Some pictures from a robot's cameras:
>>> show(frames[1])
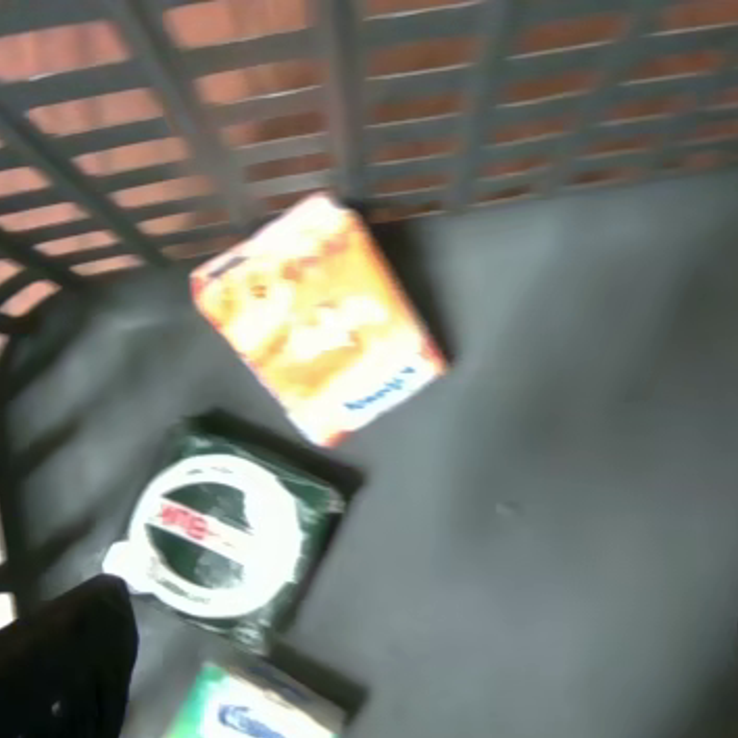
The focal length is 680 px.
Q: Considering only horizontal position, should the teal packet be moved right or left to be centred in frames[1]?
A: right
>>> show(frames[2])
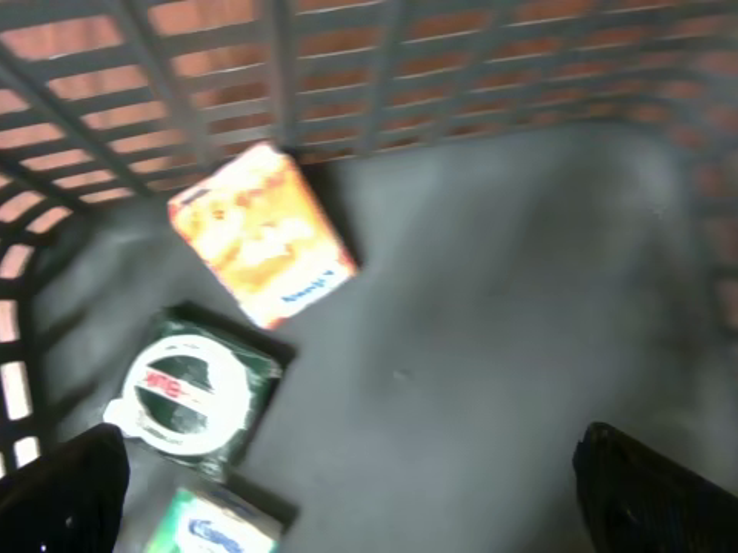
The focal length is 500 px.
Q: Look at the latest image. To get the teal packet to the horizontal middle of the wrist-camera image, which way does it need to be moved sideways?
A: right
